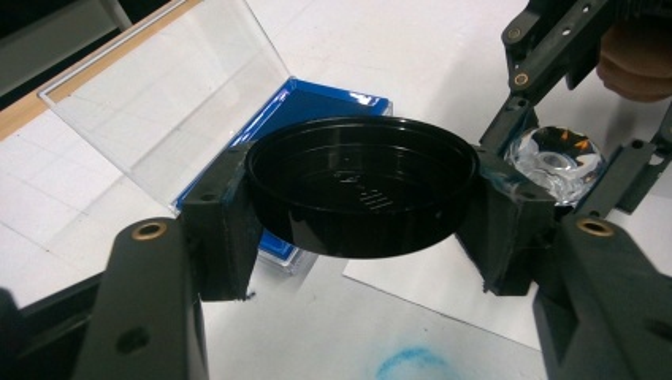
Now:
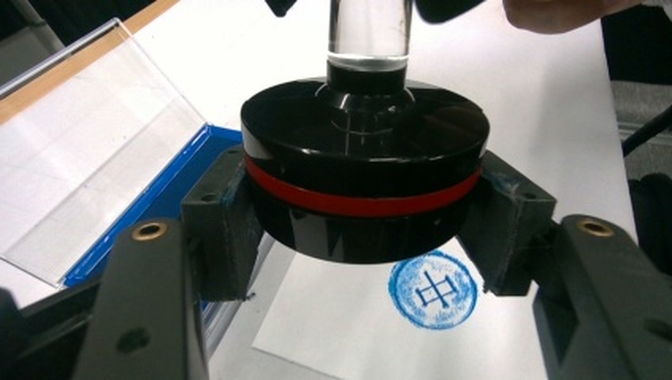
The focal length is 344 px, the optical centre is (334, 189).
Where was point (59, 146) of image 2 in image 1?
[152, 93]
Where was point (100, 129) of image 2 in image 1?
[188, 79]
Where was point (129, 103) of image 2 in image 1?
[212, 58]
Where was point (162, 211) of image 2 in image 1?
hidden
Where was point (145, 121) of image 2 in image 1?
[229, 74]
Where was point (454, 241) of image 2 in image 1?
hidden
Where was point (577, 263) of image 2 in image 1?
on the gripper
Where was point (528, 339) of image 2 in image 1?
hidden
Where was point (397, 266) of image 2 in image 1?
hidden
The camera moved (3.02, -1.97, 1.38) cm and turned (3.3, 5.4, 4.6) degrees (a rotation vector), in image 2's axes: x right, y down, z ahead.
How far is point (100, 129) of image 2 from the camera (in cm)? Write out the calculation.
Same point in image 1: (188, 79)
Lens distortion: small
With the camera's turn undone = (188, 79) rotated by (-3.3, -5.4, -4.6) degrees = (143, 110)
Shift in x = 143 - 100 = 43 px
Pixels from centre = 143 - 334 = -191 px
Depth = (focal length × move right - pixels from centre × move ahead) / shift = (344 × 3.02 - (-191) × 1.38) / 43 = (1038.88 - (-263.58)) / 43 = 1302.46 / 43 = 30.3 cm
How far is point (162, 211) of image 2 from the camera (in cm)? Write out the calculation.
Same point in image 1: hidden, so can't triangulate
Estimated depth ≈ 20.5 cm
